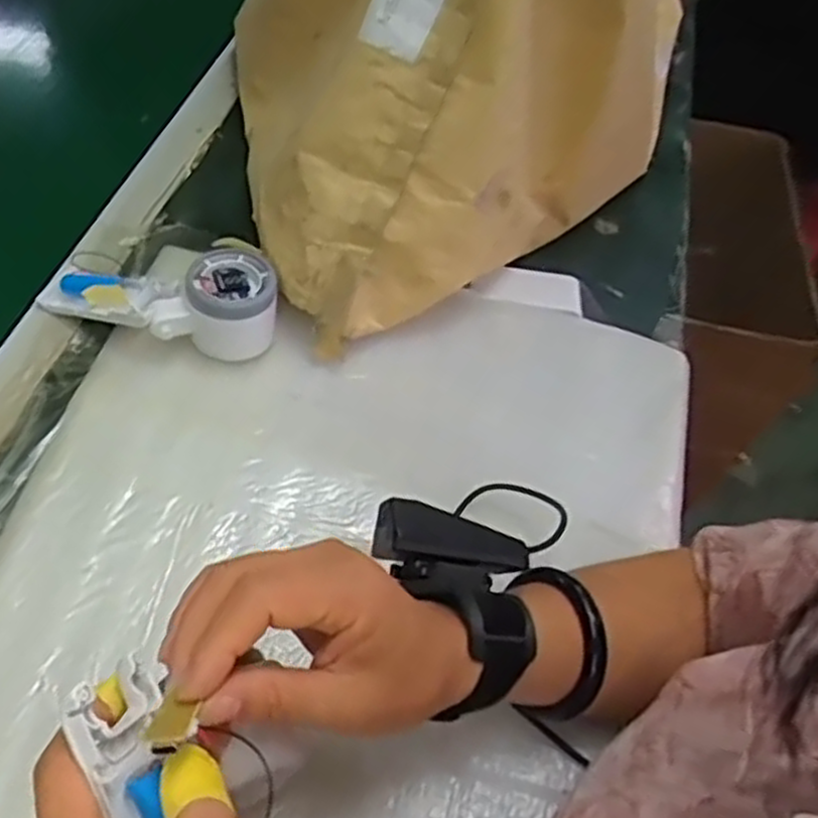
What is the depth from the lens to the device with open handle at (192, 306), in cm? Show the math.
Opposite edges: (53, 282), (271, 343)
Physical size parallel to the image plane ≈ 15.2 cm
Size in pixels = √((271 − 53)² + (343 − 282)²) = 226 px
Focal length ≈ 790 px
Distance from the camera = focal length × physical size ÷ size in pixels = 790 × 15.2 ÷ 226 = 53.1 cm
